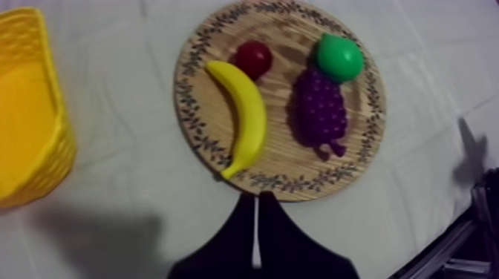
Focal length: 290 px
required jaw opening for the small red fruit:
48 millimetres
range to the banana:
359 millimetres
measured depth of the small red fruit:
362 millimetres
